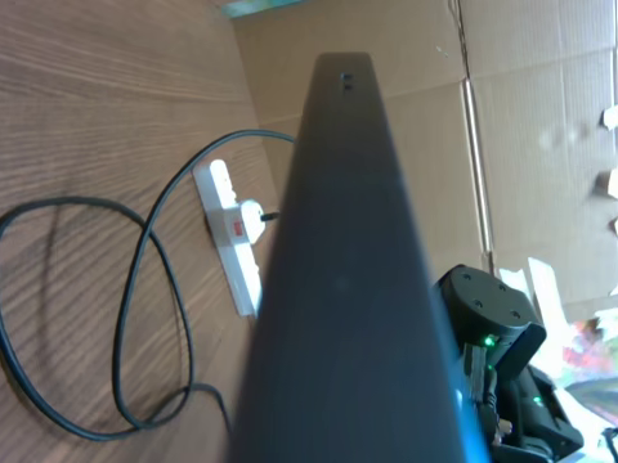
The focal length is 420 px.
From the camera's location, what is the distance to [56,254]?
286mm

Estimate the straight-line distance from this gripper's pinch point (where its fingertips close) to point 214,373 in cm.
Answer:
40.6

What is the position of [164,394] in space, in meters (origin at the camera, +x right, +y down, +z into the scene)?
(-0.123, 0.139, 0.368)

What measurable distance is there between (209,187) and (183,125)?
0.081m

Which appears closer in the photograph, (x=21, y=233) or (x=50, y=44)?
(x=21, y=233)

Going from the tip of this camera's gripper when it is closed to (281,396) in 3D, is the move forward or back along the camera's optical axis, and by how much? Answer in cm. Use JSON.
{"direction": "back", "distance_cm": 4.9}

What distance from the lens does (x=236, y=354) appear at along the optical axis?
53.4 centimetres

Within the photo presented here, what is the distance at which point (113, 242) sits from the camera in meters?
0.346

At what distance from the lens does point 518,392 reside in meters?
0.285

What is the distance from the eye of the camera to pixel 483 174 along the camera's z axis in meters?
0.888

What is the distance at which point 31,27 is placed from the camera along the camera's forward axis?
0.308 metres

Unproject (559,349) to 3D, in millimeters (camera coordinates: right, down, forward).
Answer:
(627, 296, 990)

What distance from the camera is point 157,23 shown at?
1.679 ft

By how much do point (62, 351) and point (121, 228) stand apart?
0.381 ft

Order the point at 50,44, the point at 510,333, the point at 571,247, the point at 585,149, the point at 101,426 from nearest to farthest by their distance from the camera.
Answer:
1. the point at 510,333
2. the point at 101,426
3. the point at 50,44
4. the point at 585,149
5. the point at 571,247

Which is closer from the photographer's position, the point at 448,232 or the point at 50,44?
the point at 50,44

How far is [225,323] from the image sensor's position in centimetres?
52.4

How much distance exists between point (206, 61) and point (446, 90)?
48.2 centimetres

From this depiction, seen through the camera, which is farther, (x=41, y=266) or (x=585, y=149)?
(x=585, y=149)

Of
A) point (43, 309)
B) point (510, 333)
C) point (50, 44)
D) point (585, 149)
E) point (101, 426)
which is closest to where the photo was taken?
point (510, 333)

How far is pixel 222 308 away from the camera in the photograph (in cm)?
52.1

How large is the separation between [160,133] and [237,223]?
132 mm

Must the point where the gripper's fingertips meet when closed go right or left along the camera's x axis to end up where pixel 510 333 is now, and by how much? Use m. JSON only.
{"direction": "right", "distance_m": 0.116}

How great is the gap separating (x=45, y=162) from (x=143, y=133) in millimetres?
144

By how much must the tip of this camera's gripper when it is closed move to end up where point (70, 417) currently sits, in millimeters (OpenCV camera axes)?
(-153, 80, 173)

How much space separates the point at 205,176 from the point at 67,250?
0.242 meters

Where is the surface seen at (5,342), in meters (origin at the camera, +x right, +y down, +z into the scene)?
(-0.160, 0.059, 0.235)
